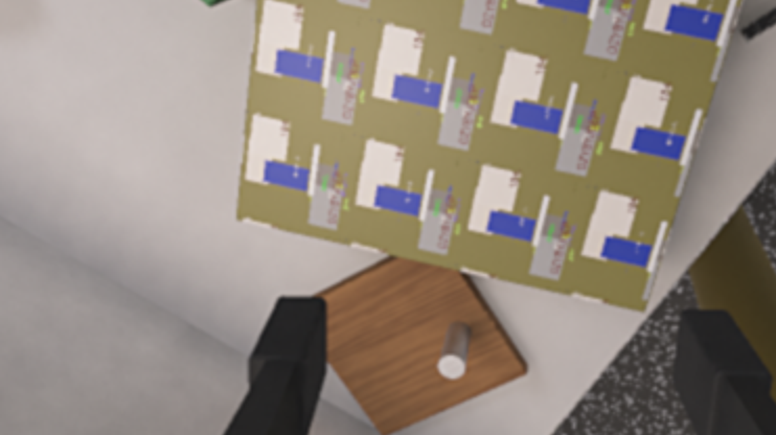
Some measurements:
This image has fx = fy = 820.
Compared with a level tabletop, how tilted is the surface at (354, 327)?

Around 0 deg

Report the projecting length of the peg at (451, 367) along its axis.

Around 34 mm

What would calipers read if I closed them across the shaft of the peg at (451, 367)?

Around 14 mm

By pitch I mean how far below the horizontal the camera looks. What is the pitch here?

Around 63 deg

